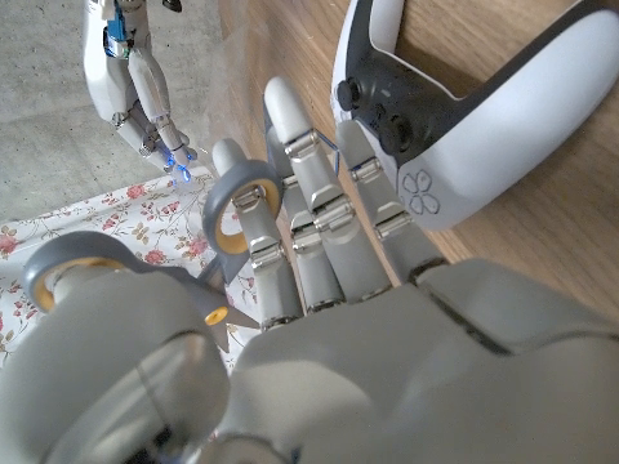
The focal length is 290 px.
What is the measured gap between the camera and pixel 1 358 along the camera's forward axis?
0.59 m

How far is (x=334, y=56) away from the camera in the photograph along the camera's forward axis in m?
0.30

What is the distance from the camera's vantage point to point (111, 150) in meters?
0.91

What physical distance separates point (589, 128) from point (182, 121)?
1.03 metres

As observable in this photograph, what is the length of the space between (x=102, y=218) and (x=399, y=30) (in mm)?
953

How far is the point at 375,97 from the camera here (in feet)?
0.59

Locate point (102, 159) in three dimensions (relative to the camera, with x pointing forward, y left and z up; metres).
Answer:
(0.920, 0.709, 0.228)

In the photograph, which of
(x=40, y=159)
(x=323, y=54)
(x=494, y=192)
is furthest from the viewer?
(x=40, y=159)

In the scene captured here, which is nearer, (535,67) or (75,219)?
(535,67)

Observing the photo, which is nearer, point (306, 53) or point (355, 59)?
point (355, 59)

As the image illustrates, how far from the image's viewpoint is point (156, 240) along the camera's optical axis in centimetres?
82.5

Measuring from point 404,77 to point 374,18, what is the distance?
0.177 feet

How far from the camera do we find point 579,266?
0.492 feet

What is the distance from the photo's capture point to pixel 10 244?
766mm

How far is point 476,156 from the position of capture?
0.14 meters

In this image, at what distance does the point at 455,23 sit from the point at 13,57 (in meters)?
0.98

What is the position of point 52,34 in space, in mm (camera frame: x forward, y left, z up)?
(652, 629, 444)

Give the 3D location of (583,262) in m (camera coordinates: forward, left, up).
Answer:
(0.148, -0.128, -0.013)

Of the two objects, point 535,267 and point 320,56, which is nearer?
point 535,267

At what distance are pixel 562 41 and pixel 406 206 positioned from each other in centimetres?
8.8

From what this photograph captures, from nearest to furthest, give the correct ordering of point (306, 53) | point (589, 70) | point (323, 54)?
point (589, 70) → point (323, 54) → point (306, 53)

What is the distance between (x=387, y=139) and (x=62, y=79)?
3.165 feet

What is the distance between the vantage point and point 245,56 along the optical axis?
600 mm
